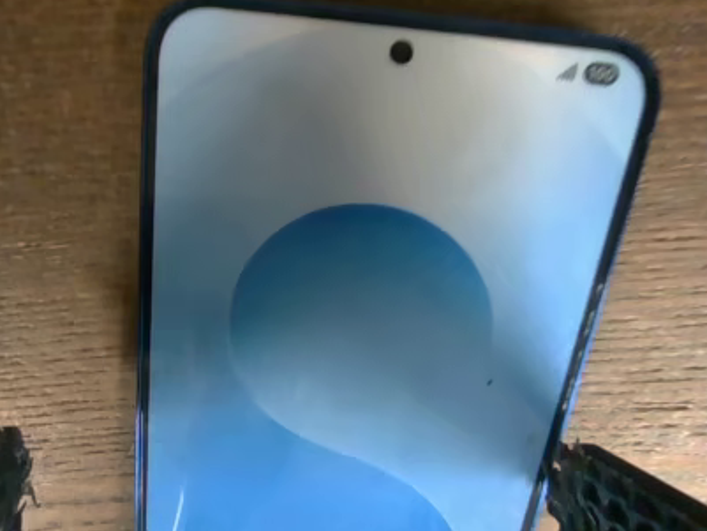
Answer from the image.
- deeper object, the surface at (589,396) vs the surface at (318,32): The surface at (589,396).
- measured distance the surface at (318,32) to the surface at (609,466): 3 in.
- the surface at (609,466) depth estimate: 4 in.
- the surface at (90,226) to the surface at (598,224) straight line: 3 in.
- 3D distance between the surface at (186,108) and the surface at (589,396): 4 in.
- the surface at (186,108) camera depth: 3 in.
